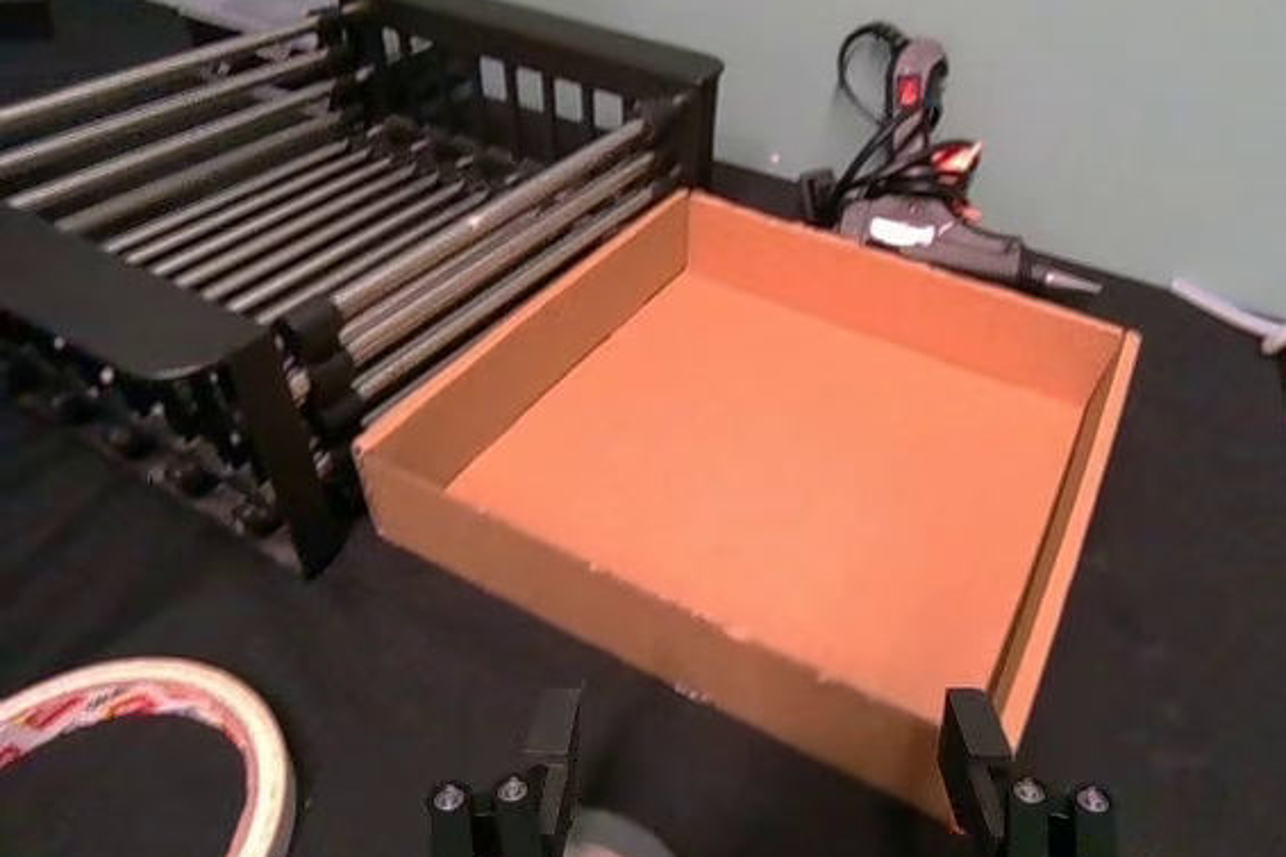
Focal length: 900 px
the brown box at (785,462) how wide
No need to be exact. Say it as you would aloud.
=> Two hundred two millimetres.
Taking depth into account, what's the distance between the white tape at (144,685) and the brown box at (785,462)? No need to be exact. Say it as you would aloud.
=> Two hundred five millimetres.
